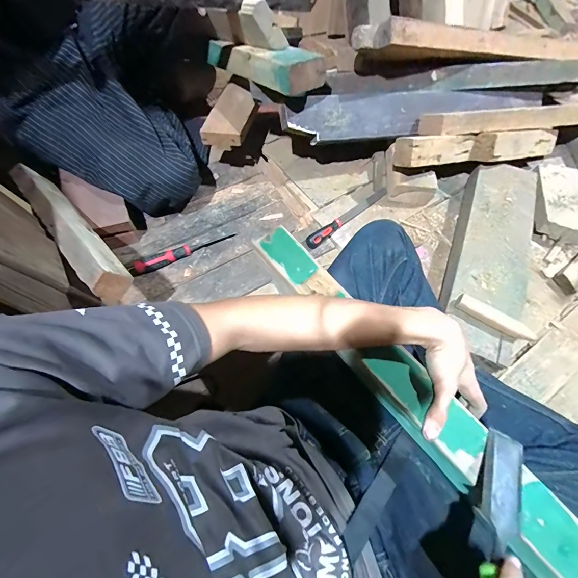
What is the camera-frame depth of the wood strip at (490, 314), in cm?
62.2
